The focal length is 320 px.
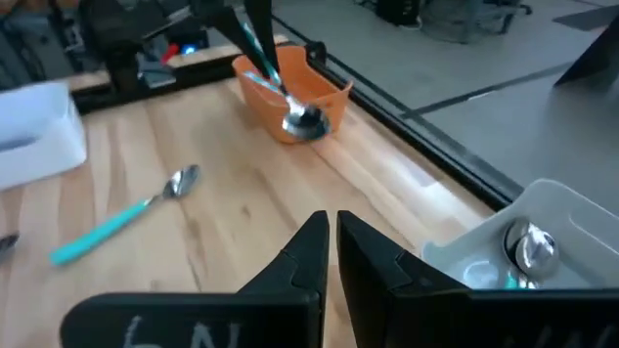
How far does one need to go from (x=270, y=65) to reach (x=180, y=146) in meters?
0.282

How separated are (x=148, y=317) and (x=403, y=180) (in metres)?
0.439

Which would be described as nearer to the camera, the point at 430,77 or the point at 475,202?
the point at 475,202

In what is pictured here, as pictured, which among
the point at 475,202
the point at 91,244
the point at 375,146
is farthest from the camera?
the point at 375,146

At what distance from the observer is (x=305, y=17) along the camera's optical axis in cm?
357.2

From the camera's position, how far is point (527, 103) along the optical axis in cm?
219.8

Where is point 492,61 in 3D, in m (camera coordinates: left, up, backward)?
(-1.556, 0.961, -2.687)

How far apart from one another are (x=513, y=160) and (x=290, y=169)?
1.752 meters

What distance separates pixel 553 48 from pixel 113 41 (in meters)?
3.579

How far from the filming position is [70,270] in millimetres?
344

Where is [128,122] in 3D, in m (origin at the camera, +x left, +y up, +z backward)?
(0.321, 0.091, -0.556)

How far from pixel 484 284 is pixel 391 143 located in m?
0.250

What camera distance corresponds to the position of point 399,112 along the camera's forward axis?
2104 millimetres

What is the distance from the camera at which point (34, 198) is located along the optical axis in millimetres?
422

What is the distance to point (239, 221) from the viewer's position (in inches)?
15.50

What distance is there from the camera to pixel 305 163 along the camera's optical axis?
18.61 inches

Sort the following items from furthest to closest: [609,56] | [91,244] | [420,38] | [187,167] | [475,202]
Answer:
[420,38] > [609,56] > [187,167] > [475,202] > [91,244]

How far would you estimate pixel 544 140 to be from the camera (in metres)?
1.898

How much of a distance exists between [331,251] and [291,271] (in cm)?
30.4

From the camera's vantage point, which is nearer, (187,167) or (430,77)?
(187,167)

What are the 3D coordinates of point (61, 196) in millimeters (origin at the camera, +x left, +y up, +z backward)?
(337, -31, -423)

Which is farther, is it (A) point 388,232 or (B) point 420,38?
(B) point 420,38

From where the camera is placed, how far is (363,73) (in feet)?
8.344
